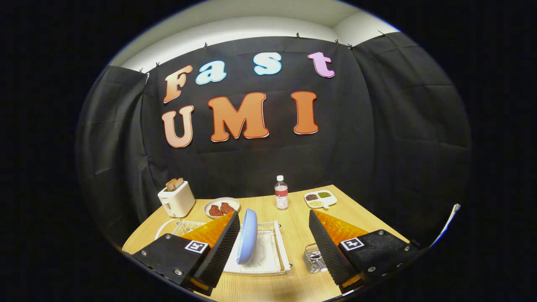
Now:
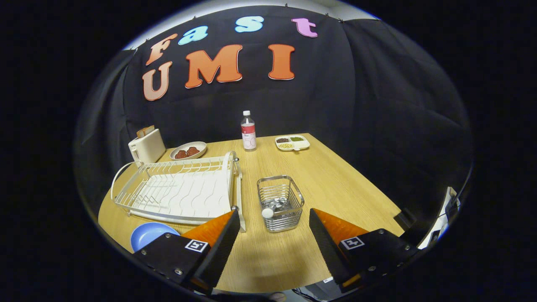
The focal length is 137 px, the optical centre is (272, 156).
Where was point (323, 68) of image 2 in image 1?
[343, 116]
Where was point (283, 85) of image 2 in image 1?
[308, 139]
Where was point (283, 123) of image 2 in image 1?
[310, 176]
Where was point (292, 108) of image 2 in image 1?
[318, 162]
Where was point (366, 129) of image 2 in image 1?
[386, 172]
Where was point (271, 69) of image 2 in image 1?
[296, 123]
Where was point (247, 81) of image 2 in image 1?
[274, 137]
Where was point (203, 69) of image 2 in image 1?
[229, 121]
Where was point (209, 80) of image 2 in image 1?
[236, 135]
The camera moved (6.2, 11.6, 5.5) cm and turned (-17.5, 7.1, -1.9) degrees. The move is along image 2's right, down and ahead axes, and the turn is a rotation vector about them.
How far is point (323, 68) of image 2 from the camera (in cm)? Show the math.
Same point in image 1: (343, 116)
Lens distortion: too large to triangulate
Estimated depth: about 62.0 cm
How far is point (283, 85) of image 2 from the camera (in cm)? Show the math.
Same point in image 1: (308, 139)
Lens distortion: too large to triangulate
Estimated depth: about 66.5 cm
